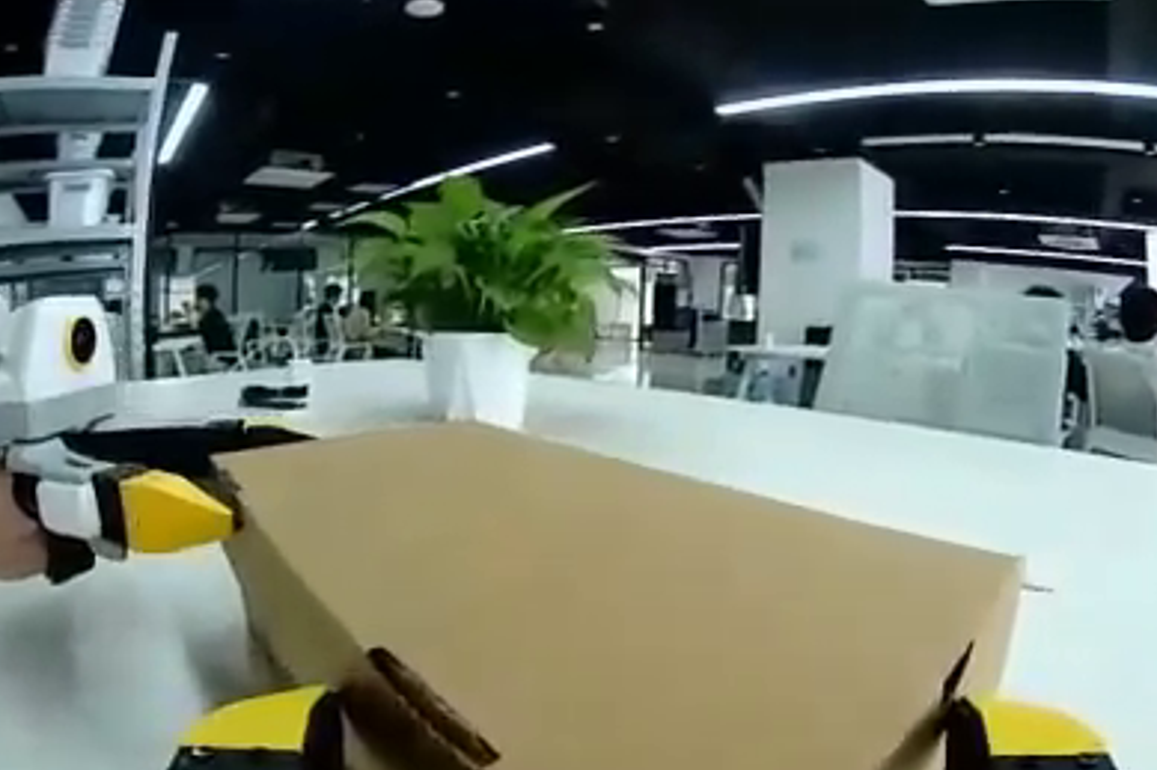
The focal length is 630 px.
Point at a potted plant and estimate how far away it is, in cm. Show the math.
Location: (495, 277)
Endpoints: (421, 329), (602, 239)
Apparent size = √((602 - 421)² + (329 - 239)²) = 202 px
Physical size ≈ 26.4 cm
Depth = focal length · physical size / apparent size = 630 · 26.4 / 202 = 82.3 cm
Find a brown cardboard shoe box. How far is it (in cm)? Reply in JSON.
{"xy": [646, 694], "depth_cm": 9.7}
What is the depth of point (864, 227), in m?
4.706
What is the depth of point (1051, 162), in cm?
394.9
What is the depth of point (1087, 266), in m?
4.499
